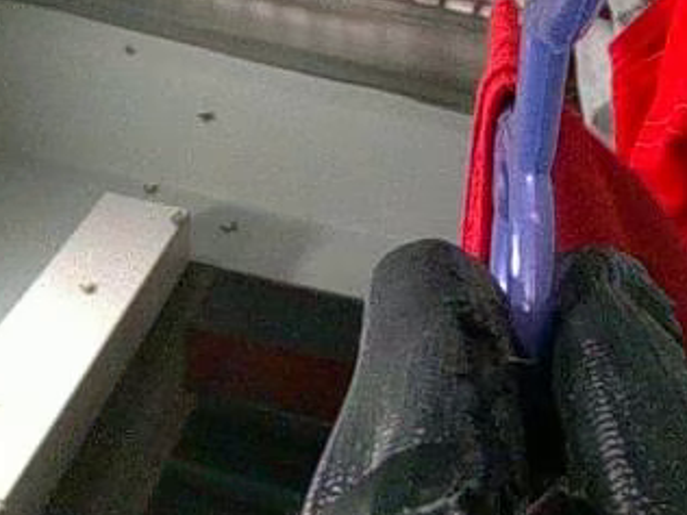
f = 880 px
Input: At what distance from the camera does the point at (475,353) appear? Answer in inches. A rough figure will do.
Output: 3 inches
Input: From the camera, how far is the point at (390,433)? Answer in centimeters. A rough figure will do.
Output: 6 centimeters
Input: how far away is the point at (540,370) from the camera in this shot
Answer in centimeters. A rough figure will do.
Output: 8 centimeters
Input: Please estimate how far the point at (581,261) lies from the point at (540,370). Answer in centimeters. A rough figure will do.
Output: 1 centimeter
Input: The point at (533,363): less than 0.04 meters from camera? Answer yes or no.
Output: no
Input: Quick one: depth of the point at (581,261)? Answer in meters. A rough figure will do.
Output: 0.08 meters
